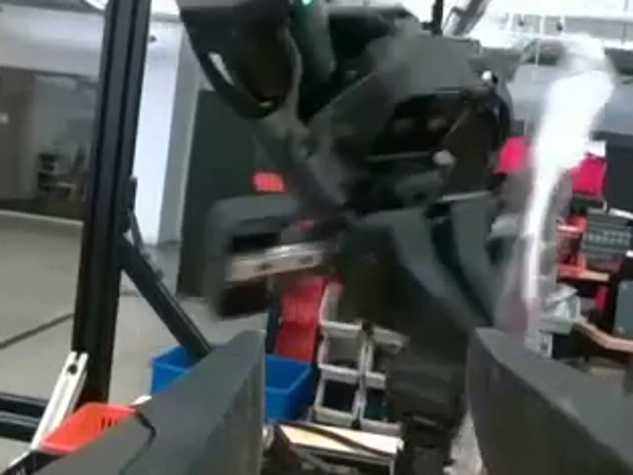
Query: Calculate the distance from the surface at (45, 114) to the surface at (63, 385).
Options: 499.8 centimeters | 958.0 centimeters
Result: 499.8 centimeters
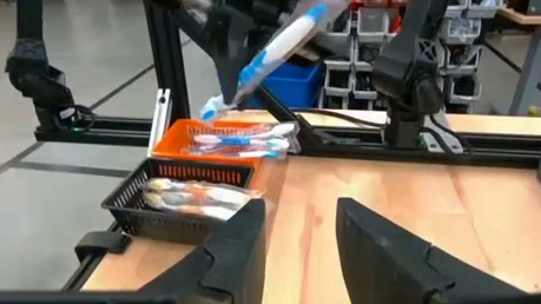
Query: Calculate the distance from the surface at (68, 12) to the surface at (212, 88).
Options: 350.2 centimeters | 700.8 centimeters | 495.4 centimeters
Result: 350.2 centimeters
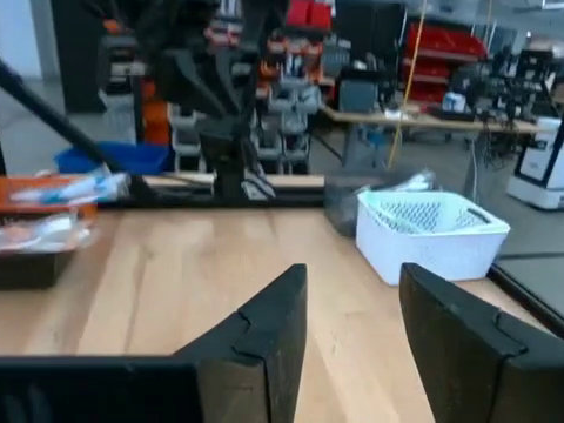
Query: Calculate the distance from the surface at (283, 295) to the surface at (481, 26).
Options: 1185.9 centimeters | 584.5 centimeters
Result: 584.5 centimeters
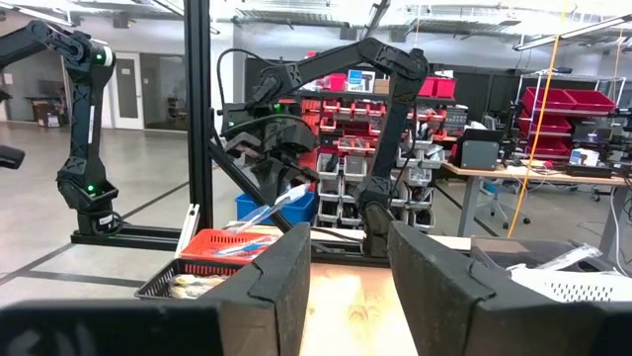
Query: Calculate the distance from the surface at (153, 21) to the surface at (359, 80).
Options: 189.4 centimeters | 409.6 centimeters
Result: 409.6 centimeters
